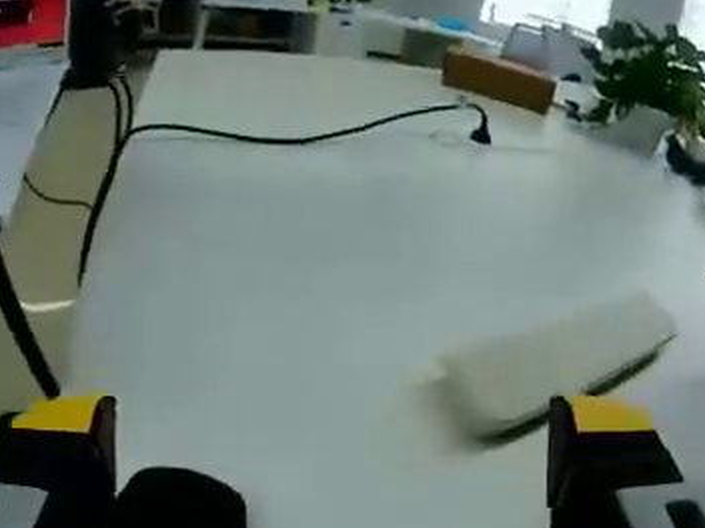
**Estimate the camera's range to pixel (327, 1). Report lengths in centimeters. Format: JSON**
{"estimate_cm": 301.0}

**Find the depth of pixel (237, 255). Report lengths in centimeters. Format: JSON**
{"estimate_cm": 32.3}

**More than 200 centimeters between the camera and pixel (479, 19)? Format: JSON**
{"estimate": true}

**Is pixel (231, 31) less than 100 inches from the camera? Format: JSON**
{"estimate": false}

